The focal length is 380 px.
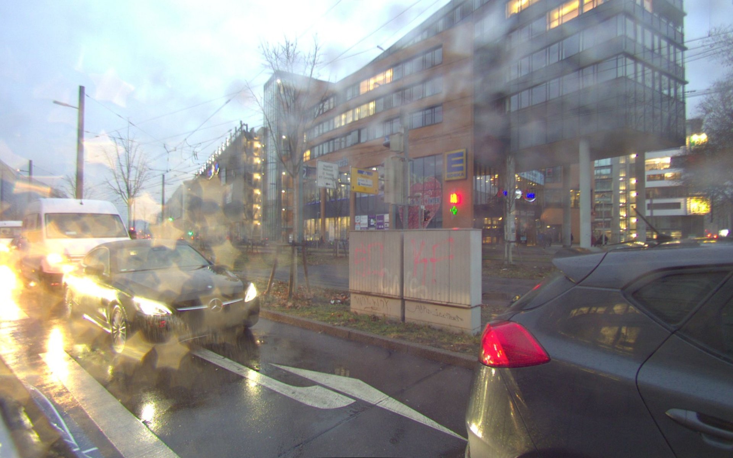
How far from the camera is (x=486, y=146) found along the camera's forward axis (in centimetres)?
4090

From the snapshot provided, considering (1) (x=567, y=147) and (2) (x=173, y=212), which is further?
(2) (x=173, y=212)

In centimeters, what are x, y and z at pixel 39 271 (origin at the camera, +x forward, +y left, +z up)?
(938, 790, -106)

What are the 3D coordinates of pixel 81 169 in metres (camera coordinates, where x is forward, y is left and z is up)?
(21.35, 15.65, 3.19)

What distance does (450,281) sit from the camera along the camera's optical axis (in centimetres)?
545

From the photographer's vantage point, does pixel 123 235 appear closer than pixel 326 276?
Yes

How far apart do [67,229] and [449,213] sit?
113ft

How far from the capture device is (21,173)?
41.9 meters

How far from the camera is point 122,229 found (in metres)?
10.7

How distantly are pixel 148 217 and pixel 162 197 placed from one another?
7.83 m

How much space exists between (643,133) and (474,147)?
15.3m

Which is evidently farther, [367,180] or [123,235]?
[367,180]

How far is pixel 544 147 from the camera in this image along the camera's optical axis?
119ft

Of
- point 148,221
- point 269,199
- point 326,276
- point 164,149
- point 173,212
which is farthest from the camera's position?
point 269,199

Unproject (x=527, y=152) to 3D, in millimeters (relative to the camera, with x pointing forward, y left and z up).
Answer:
(38235, -16747, 7351)

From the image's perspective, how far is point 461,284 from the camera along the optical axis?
528cm

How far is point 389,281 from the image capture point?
615 cm

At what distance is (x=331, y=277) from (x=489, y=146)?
30718mm

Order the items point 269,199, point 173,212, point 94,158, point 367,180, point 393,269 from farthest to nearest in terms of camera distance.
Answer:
point 269,199
point 173,212
point 367,180
point 94,158
point 393,269

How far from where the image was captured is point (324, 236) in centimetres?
5751

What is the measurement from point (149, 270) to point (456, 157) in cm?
3593

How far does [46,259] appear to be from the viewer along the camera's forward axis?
354 inches

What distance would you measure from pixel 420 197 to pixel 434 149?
34.0 m
